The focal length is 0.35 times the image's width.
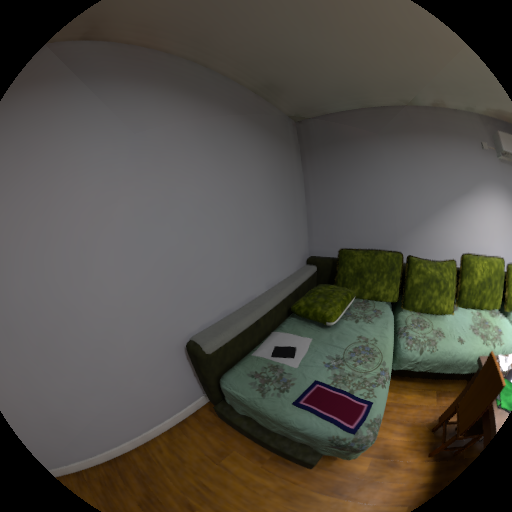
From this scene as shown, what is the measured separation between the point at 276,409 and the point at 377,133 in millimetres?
2621

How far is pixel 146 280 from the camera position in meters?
0.788

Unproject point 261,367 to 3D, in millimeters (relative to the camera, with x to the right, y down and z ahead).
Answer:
(33, 675, 949)

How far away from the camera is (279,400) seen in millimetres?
698

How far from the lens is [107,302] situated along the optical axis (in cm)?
62.0

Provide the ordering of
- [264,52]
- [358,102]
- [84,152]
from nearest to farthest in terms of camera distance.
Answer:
[84,152] → [264,52] → [358,102]

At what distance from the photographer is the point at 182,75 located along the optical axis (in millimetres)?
709

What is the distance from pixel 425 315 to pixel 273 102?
8.581ft

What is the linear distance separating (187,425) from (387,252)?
2314 millimetres

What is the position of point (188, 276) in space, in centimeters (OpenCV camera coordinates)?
(-39.1, 11.9, 99.0)

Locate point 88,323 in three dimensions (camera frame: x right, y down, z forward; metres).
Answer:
(-0.770, 0.310, 0.531)

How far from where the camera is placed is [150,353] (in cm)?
78.4

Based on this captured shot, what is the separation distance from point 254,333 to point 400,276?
1505mm

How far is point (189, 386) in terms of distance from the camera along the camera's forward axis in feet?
3.204

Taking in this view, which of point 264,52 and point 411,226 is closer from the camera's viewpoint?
point 264,52

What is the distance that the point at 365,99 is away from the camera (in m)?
1.183

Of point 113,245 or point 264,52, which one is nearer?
point 113,245

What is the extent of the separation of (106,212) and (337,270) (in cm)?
201.5

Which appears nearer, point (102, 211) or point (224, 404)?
point (102, 211)

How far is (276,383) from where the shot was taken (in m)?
0.817

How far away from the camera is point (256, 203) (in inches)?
56.39

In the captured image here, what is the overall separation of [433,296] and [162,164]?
2.234 metres

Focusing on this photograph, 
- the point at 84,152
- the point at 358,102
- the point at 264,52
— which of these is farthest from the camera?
the point at 358,102
